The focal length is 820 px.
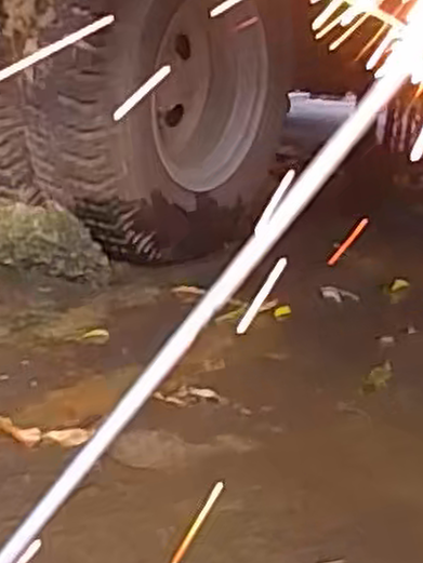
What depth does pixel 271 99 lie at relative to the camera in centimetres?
180.4

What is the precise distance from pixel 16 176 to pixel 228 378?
2.203ft

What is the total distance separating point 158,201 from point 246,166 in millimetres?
281

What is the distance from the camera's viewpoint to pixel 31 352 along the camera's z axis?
122.1cm

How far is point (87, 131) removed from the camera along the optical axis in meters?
1.450

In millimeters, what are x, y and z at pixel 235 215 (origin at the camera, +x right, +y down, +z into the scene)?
(53, -148, 1827)

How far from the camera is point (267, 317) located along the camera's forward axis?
1556 mm

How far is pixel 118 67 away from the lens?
140.2 centimetres

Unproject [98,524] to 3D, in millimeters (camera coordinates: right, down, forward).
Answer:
(-112, 243, 830)

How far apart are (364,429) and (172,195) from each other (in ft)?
2.320

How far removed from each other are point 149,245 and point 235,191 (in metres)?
0.276

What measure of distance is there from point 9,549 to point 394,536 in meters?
0.719

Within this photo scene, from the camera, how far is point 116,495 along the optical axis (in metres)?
0.892

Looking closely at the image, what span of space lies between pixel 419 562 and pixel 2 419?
1.619 ft

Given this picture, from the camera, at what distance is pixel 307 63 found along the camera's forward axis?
1779 mm

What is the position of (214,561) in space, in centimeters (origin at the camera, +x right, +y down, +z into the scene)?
(0.3, 26.4, 78.4)

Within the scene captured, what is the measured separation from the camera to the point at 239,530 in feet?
2.767

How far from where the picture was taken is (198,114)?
181.4 cm
